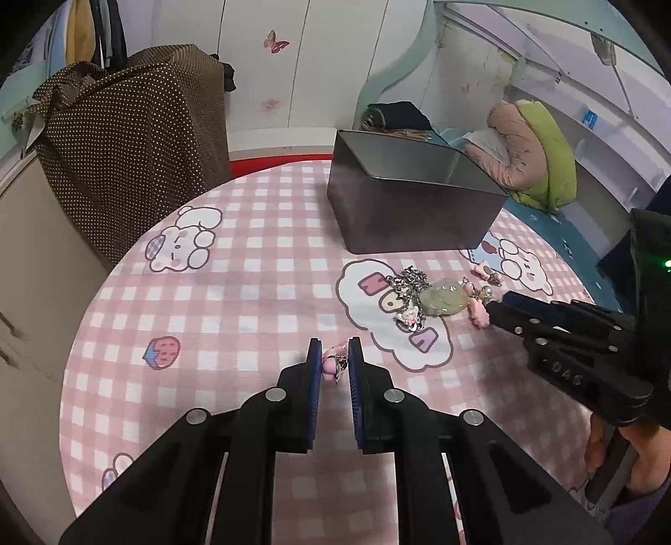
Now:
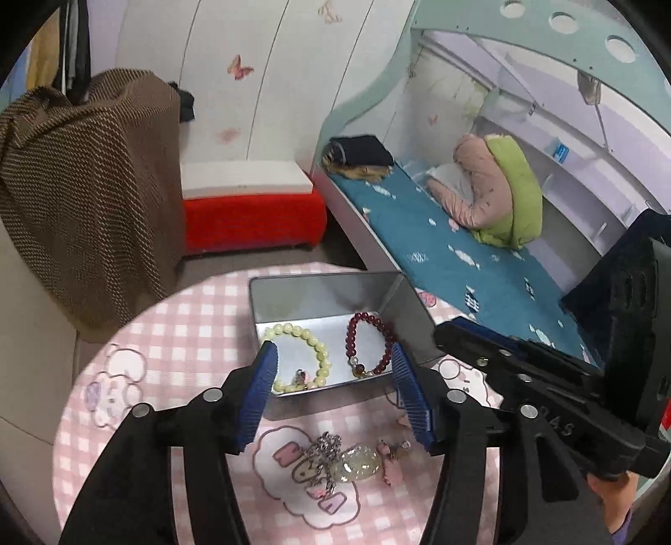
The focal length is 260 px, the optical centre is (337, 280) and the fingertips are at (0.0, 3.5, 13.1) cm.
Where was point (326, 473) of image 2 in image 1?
[415, 303]
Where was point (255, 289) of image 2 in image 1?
[343, 140]
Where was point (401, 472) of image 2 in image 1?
[487, 315]
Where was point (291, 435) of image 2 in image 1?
[376, 267]
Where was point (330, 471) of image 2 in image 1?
[419, 301]
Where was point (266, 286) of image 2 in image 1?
[357, 138]
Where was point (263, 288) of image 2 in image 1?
[353, 139]
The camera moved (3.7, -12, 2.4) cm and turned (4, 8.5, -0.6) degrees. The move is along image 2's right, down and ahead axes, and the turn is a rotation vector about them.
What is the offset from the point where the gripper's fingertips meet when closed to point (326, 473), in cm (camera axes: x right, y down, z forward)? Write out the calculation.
In image 1: (415, 303)
Lens distortion: too large to triangulate
Depth ≈ 16.2 cm
Right of the camera ≈ -0.8 cm
Down from the camera ≈ 15.0 cm
Offset = (right, down, depth) − fingertips = (-0.8, 15.0, 16.2) − (0.0, 3.5, 13.1) = (-0.8, 11.5, 3.1) cm
Between the fingers? no
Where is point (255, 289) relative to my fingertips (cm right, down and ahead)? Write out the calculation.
In image 1: (343, 140)
Lens distortion: too large to triangulate
Depth ≈ 19.7 cm
Right of the camera ≈ -6.4 cm
Down from the camera ≈ 0.7 cm
Offset = (right, down, depth) − fingertips = (-6.4, 0.7, 19.7) − (0.0, 3.5, 13.1) = (-6.4, -2.8, 6.6) cm
Between the fingers? no
